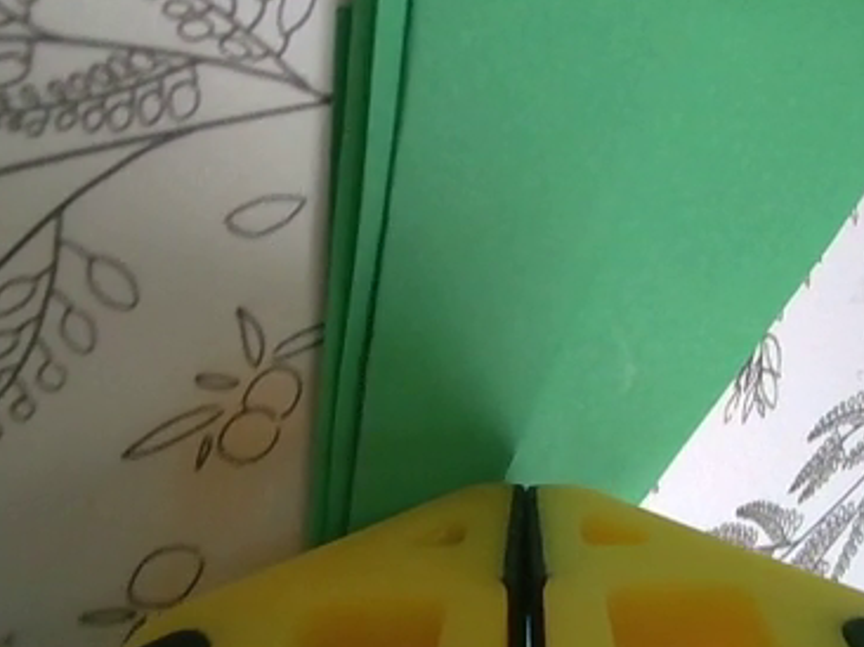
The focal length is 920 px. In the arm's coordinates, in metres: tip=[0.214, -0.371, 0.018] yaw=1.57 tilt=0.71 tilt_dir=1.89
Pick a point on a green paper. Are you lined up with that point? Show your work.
Green paper: at (683, 27)
Spot straight below the gripper: (502, 509)
Gap right in the image ≈ 0.023 m
Gap up in the image ≈ 0.049 m
Image right, in the arm's axes = (cos(yaw), sin(yaw)) = (cos(1.57), sin(1.57)) = (0.001, 1.000)
Image up, in the arm's axes = (-sin(yaw), cos(yaw)) = (-1.000, 0.001)
Move = gap right · image right + gap up · image up = 0.023 · (0.001, 1.000) + 0.049 · (-1.000, 0.001) = (-0.049, 0.023) m
Target = tip + move = (0.214, -0.371) + (-0.049, 0.023) = (0.165, -0.348) m
Distance to move = √((-0.049)² + 0.023²) = 0.054 m
Lined up (within 0.02 m)? 0.054 ≥ 0.02, so no
